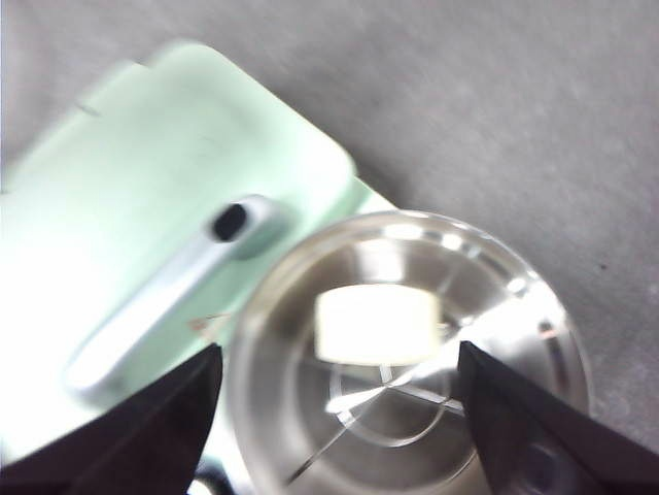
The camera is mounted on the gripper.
[request] How far is the spot at (643,101) away from the spot at (410,189)?
Options: 43.1 cm | 21.5 cm | 30.5 cm
[reply] 21.5 cm
[request] what depth is the spot at (382,454) at
Options: 6.9 cm | 12.7 cm | 23.2 cm | 3.8 cm
[reply] 23.2 cm
[request] The spot at (451,269) — depth?
Options: 22.3 cm | 55.0 cm | 35.0 cm
[reply] 22.3 cm
[request] Give an estimate of the distance between the spot at (451,269) and the spot at (5,55).
Options: 45.7 cm | 24.6 cm
[reply] 45.7 cm
[request] Determine whether the spot at (5,55) or the spot at (71,321) is closer to the camera.
Options: the spot at (5,55) | the spot at (71,321)
[reply] the spot at (71,321)
[request] What's the depth to the spot at (410,189)?
Options: 61.7 cm | 37.8 cm
[reply] 37.8 cm
